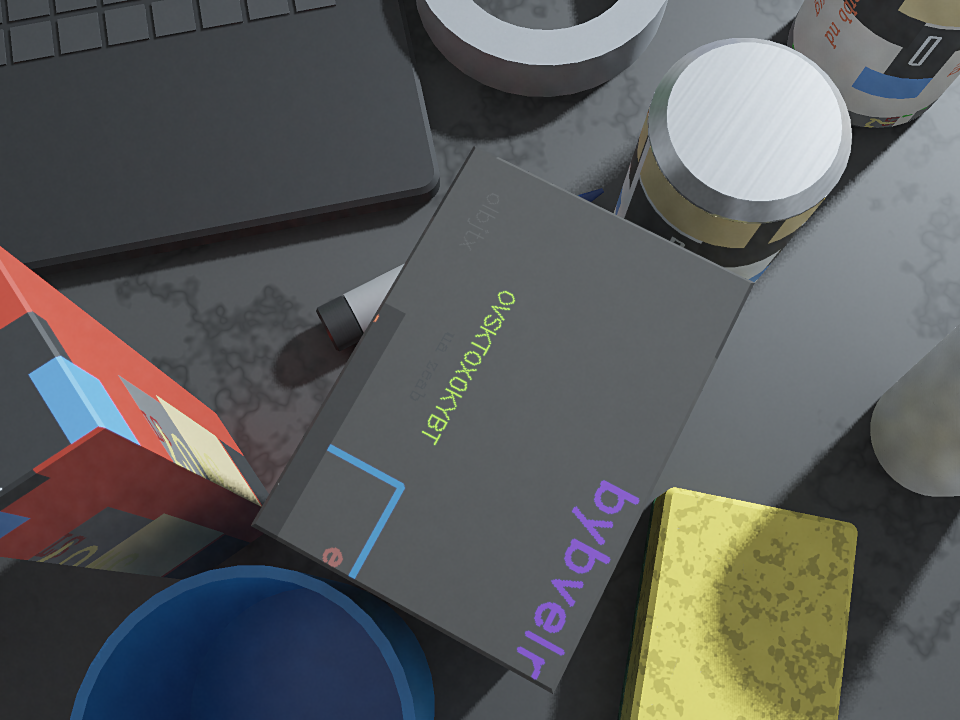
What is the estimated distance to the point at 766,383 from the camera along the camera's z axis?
1.228 ft

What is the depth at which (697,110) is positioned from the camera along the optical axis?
0.255 m

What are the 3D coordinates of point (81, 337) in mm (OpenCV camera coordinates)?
(-89, -5, 221)

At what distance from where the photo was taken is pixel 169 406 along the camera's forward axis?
276mm

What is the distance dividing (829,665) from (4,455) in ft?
0.839

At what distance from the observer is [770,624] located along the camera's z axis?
32.3 cm

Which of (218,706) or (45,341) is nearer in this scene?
(45,341)

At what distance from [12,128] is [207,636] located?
0.696 ft

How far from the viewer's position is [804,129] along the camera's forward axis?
25.4cm

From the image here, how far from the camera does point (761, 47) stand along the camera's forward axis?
0.259 m

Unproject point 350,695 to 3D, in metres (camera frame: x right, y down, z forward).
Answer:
(-0.045, 0.116, 0.342)

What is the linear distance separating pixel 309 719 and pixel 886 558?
21.3 cm

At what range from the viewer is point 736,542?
0.329 metres

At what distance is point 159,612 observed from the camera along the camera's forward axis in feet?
0.852

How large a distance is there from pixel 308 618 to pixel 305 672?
0.018 metres

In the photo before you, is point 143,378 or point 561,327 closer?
point 561,327

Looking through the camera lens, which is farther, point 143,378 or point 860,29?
point 860,29

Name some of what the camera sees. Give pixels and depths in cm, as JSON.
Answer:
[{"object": "box", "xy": [507, 415], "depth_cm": 20.4}]
